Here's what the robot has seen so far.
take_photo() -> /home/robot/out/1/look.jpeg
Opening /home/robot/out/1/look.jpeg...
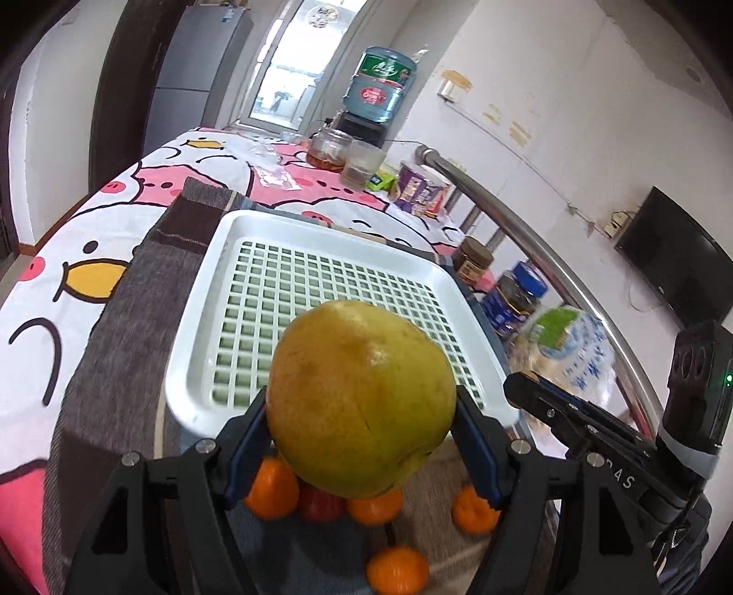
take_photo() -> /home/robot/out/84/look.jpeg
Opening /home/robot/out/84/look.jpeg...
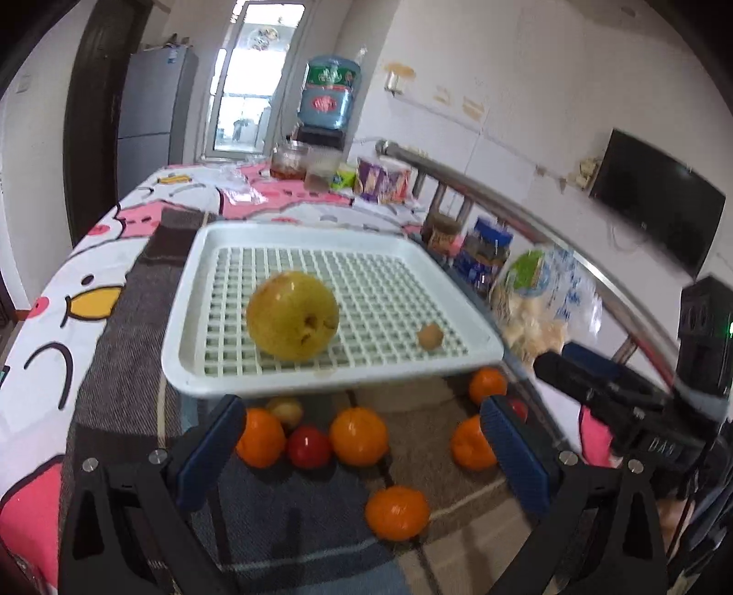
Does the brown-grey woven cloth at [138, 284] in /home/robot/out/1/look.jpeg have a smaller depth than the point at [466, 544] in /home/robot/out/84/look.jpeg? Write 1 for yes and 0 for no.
0

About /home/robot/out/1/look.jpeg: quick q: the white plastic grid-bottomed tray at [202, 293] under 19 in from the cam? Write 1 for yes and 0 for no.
1

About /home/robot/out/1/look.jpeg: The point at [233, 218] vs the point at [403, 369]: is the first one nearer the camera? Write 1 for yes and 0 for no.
0

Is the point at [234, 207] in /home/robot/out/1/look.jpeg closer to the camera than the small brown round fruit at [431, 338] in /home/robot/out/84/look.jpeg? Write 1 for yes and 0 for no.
0

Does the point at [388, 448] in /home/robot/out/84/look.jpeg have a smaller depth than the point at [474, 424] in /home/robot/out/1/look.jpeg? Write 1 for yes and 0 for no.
0

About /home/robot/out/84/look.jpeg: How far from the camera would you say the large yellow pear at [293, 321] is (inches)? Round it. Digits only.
7

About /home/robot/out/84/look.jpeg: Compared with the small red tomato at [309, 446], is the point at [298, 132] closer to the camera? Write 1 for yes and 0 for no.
0

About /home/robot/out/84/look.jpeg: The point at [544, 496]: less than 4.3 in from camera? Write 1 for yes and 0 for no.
1

